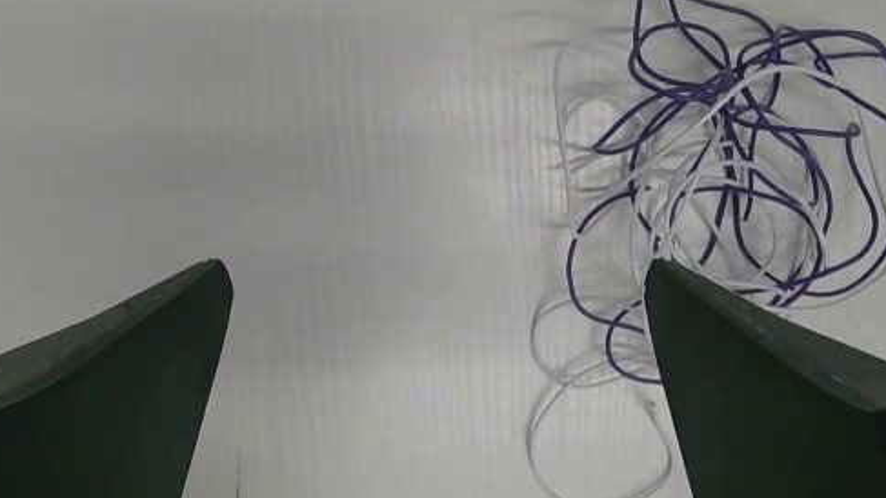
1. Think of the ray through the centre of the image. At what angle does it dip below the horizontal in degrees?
79
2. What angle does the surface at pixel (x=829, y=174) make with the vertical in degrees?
90
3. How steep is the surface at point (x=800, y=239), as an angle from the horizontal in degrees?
1
